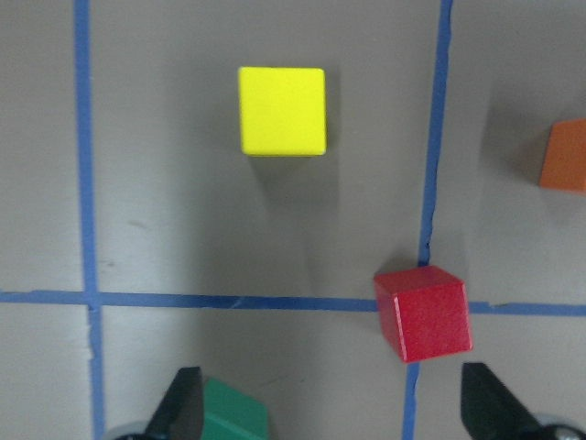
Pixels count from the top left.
1. Suppose a coordinate system puts the yellow cube located at (281, 98) at a lower x than the red block located at (422, 302). Toward which image side, right or left, does x increase?
right
2. If the red block located at (422, 302) were exchanged with the green cube located at (234, 416), would the red block located at (422, 302) have to travel leftward in the camera's view?
yes
